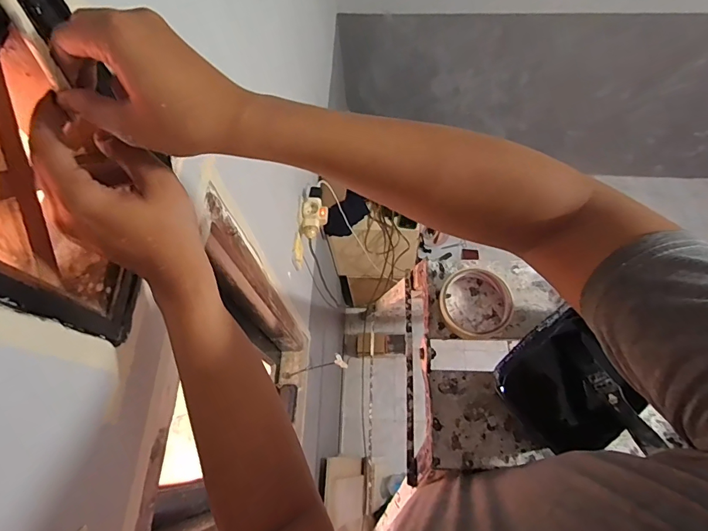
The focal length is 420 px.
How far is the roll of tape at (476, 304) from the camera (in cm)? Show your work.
Opposite edges: (438, 304), (513, 304)
Physical size ~ 9.1 cm
Size in the image = 513 - 438 = 75 px
Distance from the camera = focal length * physical size / size in the image = 420 * 9.1 / 75 = 51.0 cm
